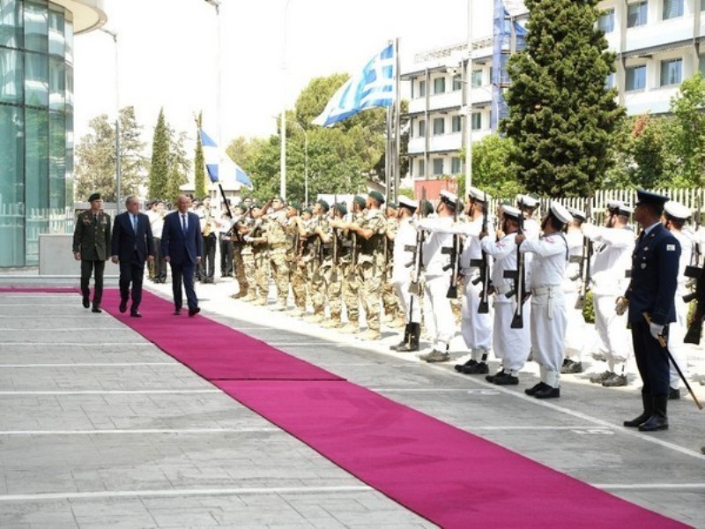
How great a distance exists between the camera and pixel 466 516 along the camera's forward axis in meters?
7.56

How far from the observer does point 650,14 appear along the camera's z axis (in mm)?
62031

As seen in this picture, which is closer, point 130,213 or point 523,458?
point 523,458

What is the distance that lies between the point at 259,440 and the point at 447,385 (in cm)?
402

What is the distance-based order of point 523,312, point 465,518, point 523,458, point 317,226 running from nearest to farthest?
point 465,518, point 523,458, point 523,312, point 317,226

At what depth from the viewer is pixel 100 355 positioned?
16.1 meters

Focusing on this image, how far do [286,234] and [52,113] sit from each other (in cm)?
1772

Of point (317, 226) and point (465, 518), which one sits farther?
point (317, 226)

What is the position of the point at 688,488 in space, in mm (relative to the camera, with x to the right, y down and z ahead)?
(2154, 1437, 8547)

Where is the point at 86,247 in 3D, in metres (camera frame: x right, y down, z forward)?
(-4.47, -0.29, 22.45)

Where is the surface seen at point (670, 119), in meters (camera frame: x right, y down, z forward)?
(14.11, -6.44, 59.25)

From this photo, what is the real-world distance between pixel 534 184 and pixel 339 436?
132ft

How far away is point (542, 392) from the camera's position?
502 inches

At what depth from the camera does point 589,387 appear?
13.8m

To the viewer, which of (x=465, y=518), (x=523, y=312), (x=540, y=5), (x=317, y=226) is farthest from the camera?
(x=540, y=5)

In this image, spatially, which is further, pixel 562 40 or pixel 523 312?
pixel 562 40

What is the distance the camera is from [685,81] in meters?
45.7

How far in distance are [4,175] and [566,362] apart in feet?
79.6

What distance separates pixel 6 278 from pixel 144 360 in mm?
17660

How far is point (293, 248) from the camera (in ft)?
75.9

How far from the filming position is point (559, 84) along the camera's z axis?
48.2m

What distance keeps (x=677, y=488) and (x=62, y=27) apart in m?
34.1

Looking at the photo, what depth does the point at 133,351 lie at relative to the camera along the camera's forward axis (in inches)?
653
